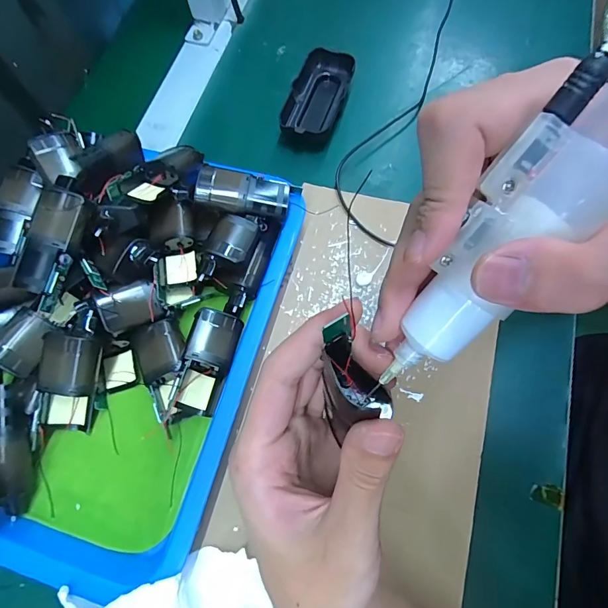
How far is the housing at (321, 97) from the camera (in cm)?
40.7
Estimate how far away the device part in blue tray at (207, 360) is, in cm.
30.3
